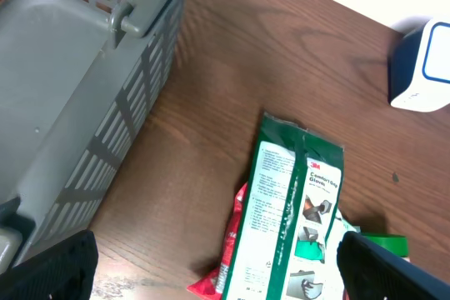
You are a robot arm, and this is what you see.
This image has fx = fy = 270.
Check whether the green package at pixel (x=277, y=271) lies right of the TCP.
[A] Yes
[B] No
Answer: [A]
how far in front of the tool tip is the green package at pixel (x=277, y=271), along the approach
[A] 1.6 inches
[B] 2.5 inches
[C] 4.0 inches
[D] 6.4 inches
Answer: [D]
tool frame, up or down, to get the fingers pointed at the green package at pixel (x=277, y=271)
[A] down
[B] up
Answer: [A]
